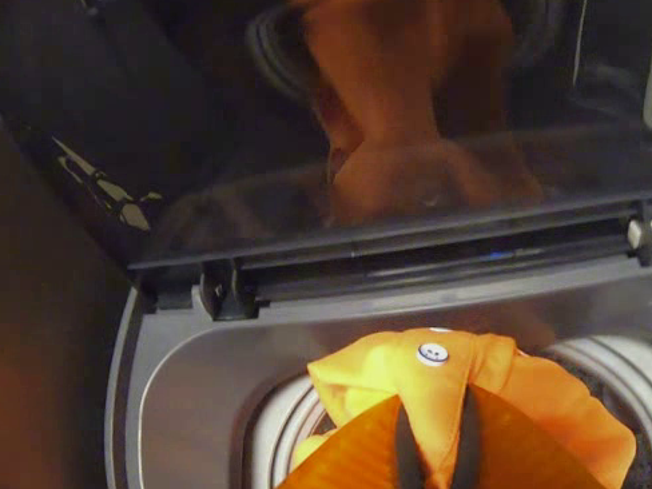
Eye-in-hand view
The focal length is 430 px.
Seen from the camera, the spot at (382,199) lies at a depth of 8.8 in.
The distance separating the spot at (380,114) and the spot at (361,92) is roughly 0.6 in.
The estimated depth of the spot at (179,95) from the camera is 7.4 in.
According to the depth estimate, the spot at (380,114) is 7.3 in from the camera.
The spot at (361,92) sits 6.9 in from the camera.
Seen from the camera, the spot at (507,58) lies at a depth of 5.9 in.
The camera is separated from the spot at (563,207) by 8.2 in.
